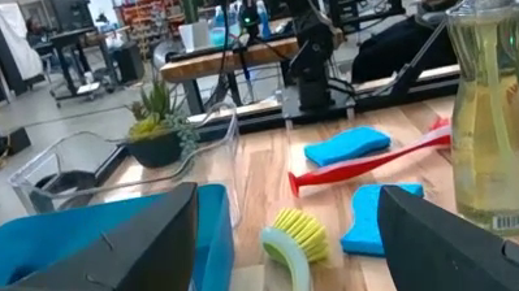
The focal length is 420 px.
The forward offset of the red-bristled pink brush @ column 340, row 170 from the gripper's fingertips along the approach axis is 38.5 cm.
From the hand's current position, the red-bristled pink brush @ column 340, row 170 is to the right.
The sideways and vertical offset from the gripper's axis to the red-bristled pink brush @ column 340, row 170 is 9.1 cm right and 16.8 cm down.
